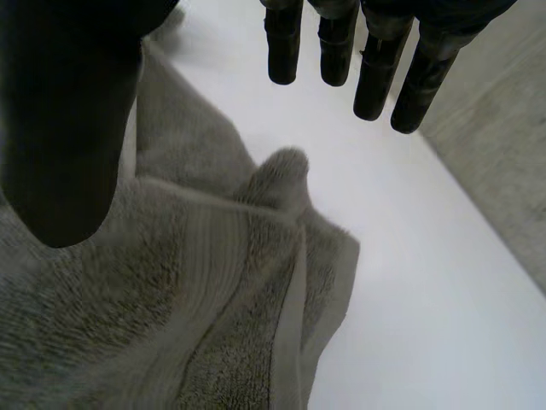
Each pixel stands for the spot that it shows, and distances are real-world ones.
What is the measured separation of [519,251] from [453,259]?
0.20 m

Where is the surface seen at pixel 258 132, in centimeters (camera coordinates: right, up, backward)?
(-1.3, 7.5, -36.4)

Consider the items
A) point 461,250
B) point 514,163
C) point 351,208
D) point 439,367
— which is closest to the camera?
point 439,367

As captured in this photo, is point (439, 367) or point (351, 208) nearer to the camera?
point (439, 367)

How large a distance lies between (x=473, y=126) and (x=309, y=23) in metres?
0.36

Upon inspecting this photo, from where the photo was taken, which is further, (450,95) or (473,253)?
(450,95)

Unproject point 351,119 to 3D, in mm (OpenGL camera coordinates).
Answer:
(121, 124, -503)

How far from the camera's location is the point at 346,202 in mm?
369

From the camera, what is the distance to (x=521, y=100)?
519 mm

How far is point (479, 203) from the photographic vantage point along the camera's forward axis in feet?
1.89

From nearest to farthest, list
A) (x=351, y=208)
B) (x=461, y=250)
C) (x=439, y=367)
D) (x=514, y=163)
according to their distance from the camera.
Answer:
1. (x=439, y=367)
2. (x=351, y=208)
3. (x=461, y=250)
4. (x=514, y=163)

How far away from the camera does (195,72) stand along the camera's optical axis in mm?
371

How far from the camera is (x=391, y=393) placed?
0.810ft

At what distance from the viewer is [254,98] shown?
0.40m

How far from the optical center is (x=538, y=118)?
504 mm

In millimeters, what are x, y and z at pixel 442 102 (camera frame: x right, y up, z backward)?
(313, 182, -607)

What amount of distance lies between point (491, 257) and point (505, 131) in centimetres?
20.7

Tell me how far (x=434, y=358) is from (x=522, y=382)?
139mm

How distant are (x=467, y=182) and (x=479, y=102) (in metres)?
0.14

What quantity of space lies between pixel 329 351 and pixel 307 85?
37.4 centimetres

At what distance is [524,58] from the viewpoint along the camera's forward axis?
512 millimetres

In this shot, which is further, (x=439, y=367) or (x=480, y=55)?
(x=480, y=55)

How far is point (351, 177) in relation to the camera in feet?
1.33
